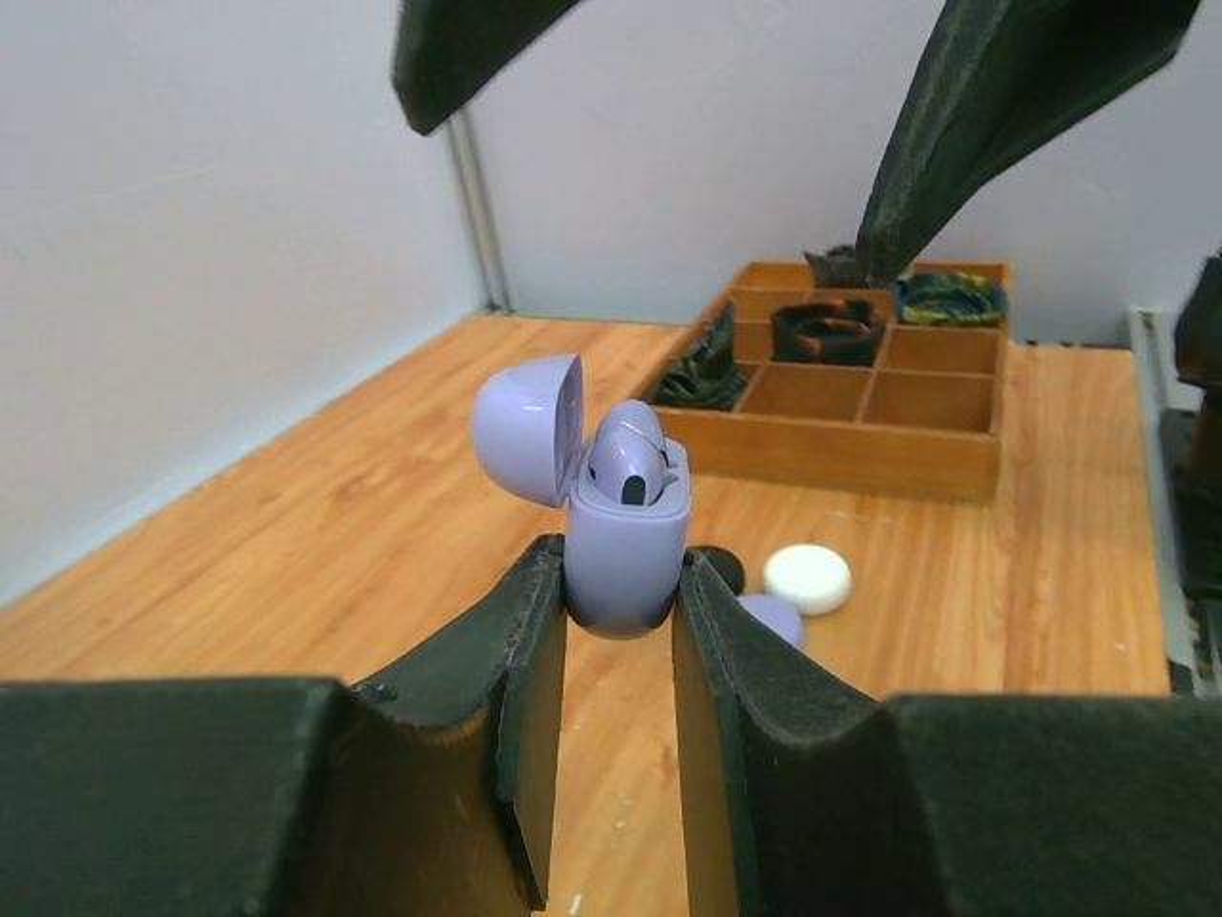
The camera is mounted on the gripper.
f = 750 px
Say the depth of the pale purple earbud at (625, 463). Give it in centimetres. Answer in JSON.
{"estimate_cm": 11.9}
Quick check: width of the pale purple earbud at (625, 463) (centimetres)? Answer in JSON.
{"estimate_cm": 1.4}
